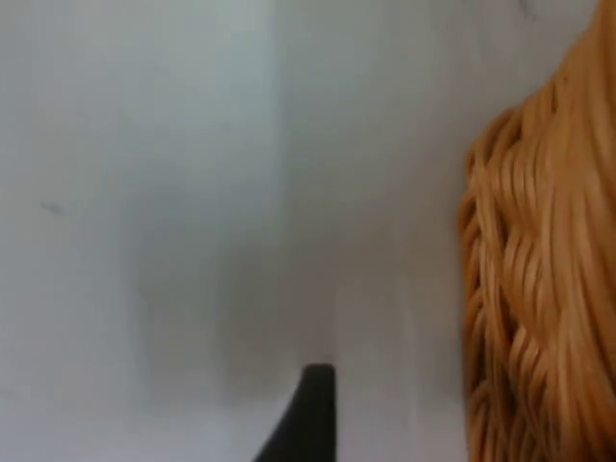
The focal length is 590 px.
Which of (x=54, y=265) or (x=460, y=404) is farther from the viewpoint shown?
(x=460, y=404)

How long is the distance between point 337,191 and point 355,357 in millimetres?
41

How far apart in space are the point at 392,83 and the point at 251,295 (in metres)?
0.058

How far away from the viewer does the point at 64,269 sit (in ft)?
0.384

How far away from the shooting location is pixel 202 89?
0.121 metres

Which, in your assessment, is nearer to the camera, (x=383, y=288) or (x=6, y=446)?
(x=6, y=446)

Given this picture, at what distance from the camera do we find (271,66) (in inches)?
4.93

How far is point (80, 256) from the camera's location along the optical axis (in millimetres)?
118

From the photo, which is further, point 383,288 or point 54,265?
point 383,288

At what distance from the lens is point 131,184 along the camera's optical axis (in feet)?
0.390

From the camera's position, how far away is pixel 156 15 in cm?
11.5

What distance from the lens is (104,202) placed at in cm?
11.8

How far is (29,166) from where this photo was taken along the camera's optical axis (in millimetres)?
112

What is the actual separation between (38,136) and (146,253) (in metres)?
0.030

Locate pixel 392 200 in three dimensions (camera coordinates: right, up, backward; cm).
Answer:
(1.9, 1.0, -14.2)

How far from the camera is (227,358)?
13.2 centimetres

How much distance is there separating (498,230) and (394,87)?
0.040m

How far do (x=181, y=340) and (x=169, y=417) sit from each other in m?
0.017

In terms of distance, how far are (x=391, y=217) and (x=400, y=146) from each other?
1.7 cm

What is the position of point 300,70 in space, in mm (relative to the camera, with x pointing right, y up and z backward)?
(-2, 37, -128)

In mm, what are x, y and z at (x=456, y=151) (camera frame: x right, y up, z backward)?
(36, 22, -146)
